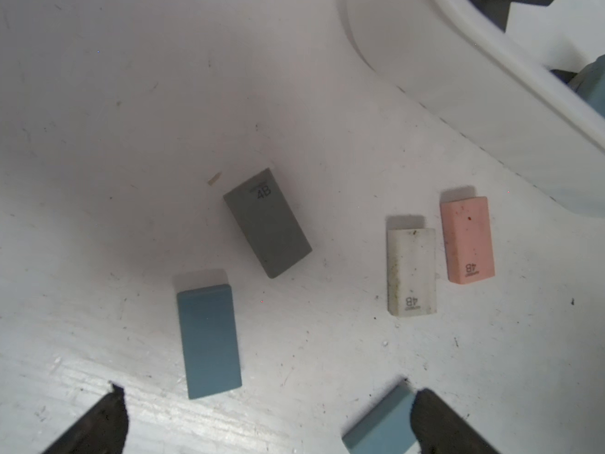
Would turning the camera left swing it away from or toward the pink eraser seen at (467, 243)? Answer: away from
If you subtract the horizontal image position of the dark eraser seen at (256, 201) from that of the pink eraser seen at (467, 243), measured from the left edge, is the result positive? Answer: yes
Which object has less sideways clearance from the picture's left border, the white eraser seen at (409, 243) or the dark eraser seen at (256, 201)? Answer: the dark eraser
